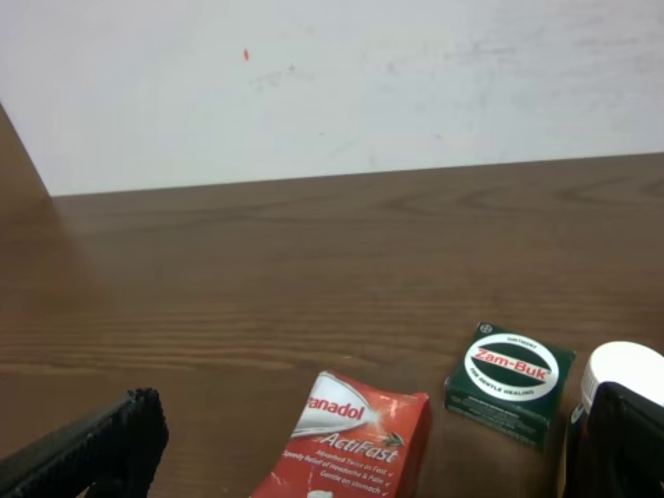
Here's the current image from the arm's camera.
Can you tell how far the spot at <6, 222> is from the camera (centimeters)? Roughly 66.3 cm.
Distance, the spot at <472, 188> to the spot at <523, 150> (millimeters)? Roughly 104 mm.
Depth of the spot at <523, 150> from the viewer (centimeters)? Roughly 57.3 cm.
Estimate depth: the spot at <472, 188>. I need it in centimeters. Roughly 53.8 cm.
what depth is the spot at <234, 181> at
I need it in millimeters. Roughly 669 mm.
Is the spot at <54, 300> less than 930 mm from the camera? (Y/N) Y.
